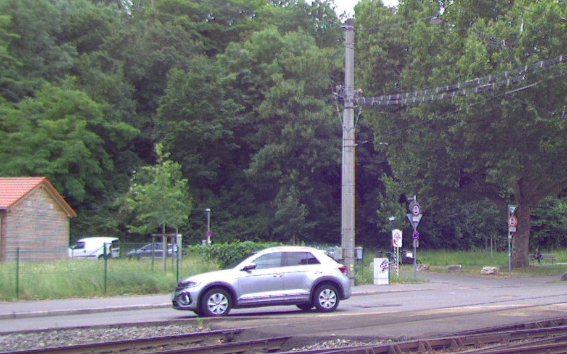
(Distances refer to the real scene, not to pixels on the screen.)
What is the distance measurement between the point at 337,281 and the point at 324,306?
30.3 inches

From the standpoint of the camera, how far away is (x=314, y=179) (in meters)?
53.0

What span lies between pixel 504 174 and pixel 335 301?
57.4 ft

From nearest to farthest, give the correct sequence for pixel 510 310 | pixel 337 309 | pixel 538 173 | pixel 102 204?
1. pixel 510 310
2. pixel 337 309
3. pixel 538 173
4. pixel 102 204

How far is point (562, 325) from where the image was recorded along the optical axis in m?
11.1

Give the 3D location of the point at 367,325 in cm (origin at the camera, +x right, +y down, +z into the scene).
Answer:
(149, 256, 1065)

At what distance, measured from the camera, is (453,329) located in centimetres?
1039

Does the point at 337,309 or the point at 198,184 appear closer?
the point at 337,309

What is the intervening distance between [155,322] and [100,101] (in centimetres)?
4617

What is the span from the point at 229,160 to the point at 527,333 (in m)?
47.9

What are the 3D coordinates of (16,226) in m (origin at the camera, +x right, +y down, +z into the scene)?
(-13.53, 2.57, 34.36)

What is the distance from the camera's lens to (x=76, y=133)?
5448 cm

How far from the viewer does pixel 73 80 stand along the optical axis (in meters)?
58.5

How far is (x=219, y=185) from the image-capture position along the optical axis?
191 ft

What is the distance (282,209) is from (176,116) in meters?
12.8

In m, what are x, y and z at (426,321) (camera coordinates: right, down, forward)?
(2.69, 2.64, 11.19)

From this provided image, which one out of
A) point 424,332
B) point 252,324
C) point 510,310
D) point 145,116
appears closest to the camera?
point 424,332

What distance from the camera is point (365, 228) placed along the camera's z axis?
56107 millimetres

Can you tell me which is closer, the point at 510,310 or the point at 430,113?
the point at 510,310

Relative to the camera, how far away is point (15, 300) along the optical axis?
19.2 metres

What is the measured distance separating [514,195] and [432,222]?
21.8m

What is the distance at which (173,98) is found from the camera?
53418 millimetres

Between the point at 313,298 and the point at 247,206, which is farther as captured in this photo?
the point at 247,206
